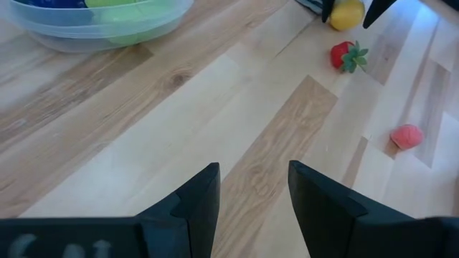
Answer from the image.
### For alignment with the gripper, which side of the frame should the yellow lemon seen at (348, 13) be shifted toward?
Left

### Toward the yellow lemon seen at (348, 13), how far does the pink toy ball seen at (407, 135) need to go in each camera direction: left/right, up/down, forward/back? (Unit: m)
Left 0.038m, then up 0.163m, then forward 0.054m

